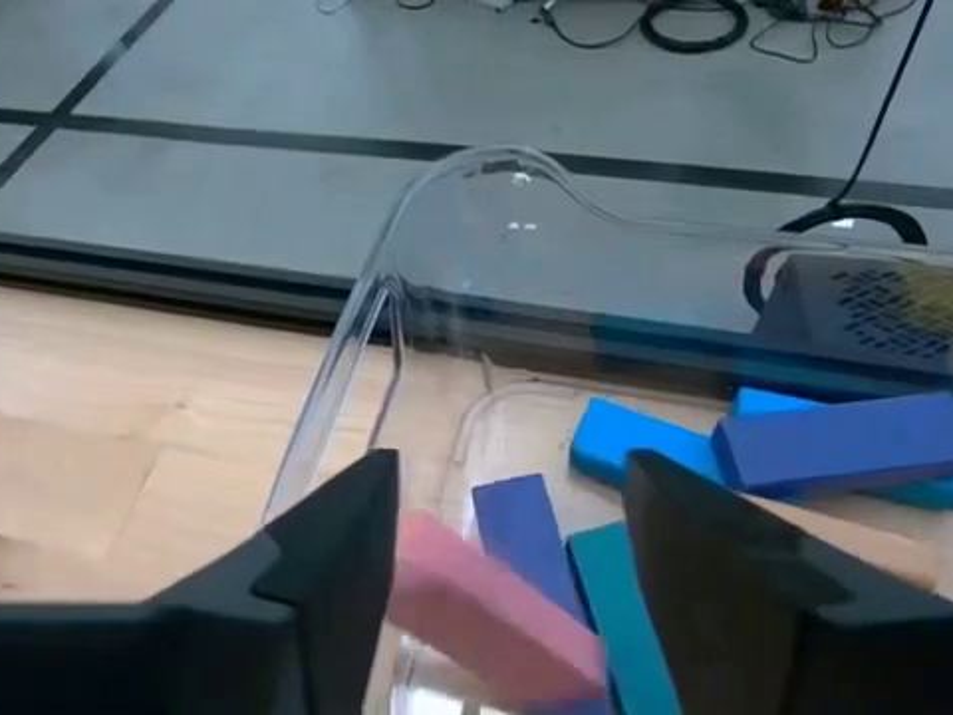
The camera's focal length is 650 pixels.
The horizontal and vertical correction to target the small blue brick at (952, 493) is fifteen centimetres right and six centimetres down.
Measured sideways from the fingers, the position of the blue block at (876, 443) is twelve centimetres right.
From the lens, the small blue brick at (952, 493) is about twenty-one centimetres away.
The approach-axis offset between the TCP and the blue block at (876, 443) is eight centimetres.
